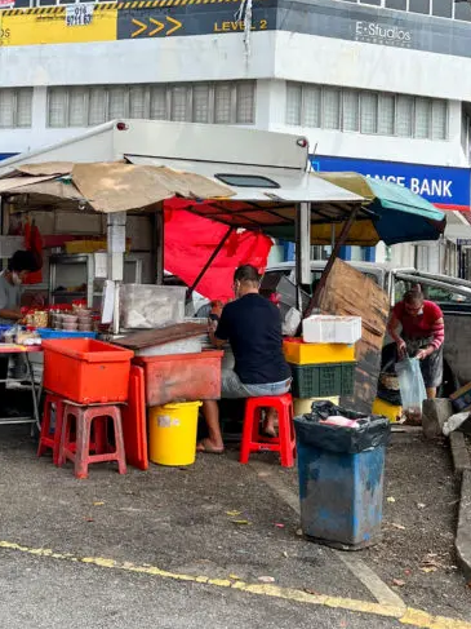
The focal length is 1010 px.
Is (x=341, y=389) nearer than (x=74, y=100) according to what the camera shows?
Yes

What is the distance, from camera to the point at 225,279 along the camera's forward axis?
13114 mm

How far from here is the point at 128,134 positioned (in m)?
9.49

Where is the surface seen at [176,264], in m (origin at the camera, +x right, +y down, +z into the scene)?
(-0.75, -0.64, 12.79)

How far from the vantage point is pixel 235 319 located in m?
8.77

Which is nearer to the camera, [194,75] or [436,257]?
[194,75]

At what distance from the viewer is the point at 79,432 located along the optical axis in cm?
791

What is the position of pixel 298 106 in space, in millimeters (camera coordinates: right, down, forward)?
(1880, -6150, 29863)

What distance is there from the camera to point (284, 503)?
24.6ft

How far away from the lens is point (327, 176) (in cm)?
1077

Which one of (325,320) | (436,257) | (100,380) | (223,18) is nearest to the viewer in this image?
(100,380)

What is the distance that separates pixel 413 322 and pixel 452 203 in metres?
20.6

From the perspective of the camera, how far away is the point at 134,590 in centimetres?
546

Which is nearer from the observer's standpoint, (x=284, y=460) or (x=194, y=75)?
(x=284, y=460)

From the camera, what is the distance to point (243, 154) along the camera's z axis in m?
10.1

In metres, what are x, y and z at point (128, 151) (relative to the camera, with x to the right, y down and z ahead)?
(-1.01, -1.54, 9.48)

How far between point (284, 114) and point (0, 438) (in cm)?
2136

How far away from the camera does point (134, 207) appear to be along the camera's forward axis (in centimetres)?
814

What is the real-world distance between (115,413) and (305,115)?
23044 mm

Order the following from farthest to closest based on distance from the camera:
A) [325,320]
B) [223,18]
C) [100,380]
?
[223,18] > [325,320] > [100,380]

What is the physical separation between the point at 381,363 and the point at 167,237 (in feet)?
10.4

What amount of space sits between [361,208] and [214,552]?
602 centimetres

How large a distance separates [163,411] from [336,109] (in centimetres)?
2350
